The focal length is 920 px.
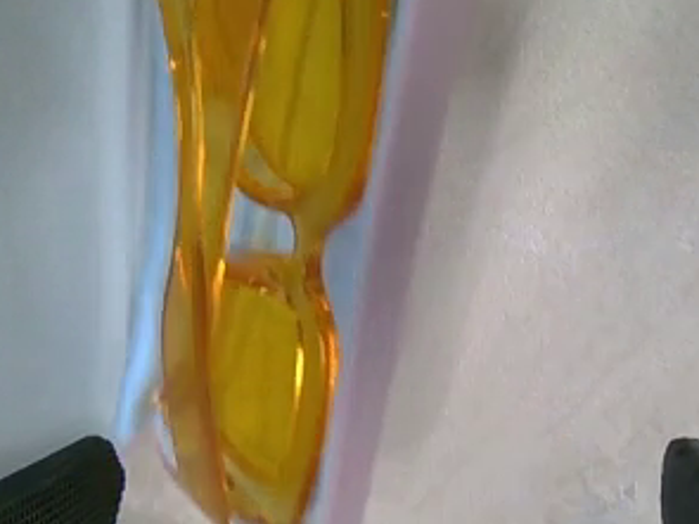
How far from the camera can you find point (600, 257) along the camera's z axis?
0.718 ft

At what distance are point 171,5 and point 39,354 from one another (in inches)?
4.65

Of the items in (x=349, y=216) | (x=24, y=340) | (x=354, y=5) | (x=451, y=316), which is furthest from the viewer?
(x=24, y=340)

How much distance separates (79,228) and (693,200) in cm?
14.8

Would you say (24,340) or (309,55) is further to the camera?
(24,340)

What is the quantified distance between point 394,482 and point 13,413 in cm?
10.9

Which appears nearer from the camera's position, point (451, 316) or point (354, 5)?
point (354, 5)

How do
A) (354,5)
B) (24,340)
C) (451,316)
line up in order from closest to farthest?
(354,5), (451,316), (24,340)

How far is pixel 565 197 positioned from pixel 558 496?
3.75 inches

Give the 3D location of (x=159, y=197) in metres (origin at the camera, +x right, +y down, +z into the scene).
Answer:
(-0.044, -0.015, 0.225)

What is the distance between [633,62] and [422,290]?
7.4cm

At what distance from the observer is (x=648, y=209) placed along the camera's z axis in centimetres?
21.1

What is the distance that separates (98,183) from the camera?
8.91 inches

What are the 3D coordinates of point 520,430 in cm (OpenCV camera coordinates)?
(4.7, 4.6, 24.8)

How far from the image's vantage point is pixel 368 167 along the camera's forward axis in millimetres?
174

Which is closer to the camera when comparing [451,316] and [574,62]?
[574,62]

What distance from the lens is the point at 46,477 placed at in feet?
0.41

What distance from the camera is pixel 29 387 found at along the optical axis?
262mm

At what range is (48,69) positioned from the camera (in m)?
0.21

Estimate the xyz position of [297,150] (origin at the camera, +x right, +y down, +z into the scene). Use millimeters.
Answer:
(-10, -21, 180)

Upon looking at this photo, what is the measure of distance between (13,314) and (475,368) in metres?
0.12

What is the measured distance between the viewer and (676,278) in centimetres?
21.9

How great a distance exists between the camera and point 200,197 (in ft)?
0.63
